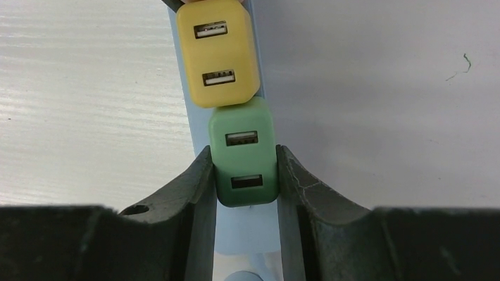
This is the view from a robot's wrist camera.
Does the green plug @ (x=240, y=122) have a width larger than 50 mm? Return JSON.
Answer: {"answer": false}
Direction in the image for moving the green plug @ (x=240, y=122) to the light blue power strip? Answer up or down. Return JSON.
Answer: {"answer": "down"}
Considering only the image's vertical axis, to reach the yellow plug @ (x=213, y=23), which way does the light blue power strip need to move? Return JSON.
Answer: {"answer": "up"}
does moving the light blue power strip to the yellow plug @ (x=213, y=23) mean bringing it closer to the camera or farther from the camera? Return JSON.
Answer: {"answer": "closer"}
